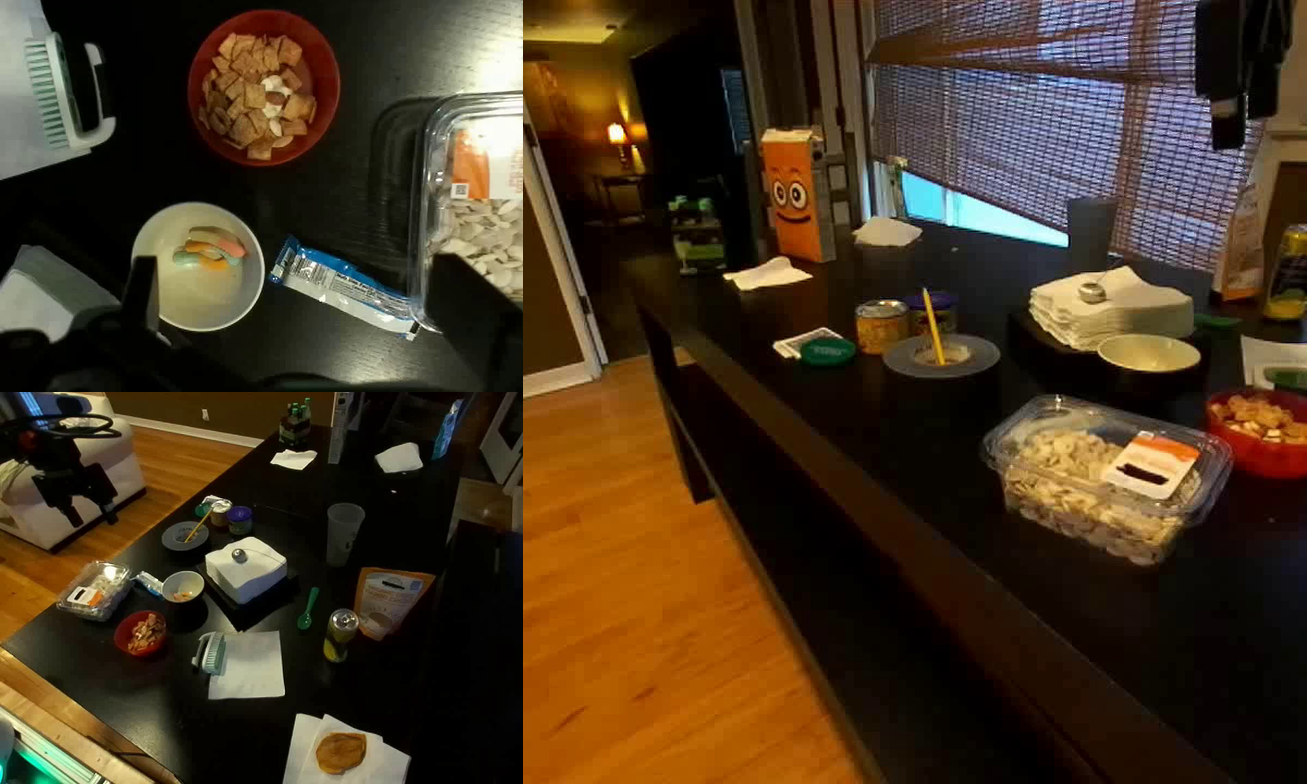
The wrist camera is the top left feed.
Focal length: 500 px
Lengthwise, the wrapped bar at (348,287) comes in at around 13.1 centimetres.
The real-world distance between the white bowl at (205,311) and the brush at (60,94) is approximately 23.4 centimetres.
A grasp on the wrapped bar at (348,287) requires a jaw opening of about 3.9 centimetres.
